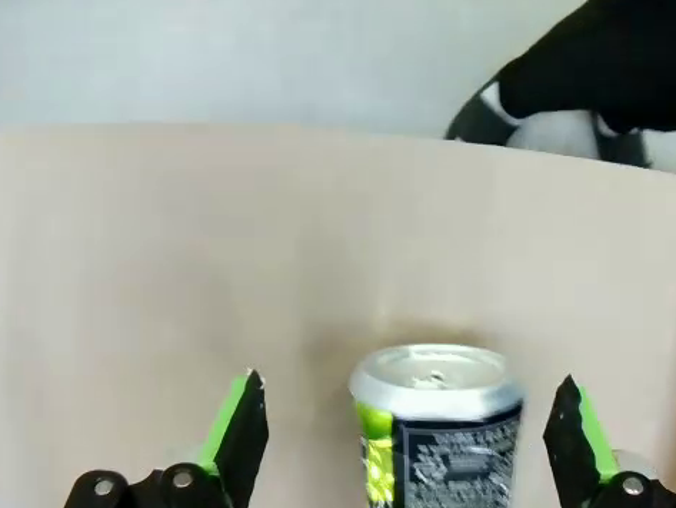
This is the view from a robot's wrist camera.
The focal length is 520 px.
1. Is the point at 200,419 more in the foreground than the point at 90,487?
no
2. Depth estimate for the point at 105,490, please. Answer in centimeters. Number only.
8.9
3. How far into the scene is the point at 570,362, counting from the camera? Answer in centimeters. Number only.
19.9
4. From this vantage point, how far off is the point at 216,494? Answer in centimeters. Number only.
9.0
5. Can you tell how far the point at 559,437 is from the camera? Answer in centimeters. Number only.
12.4
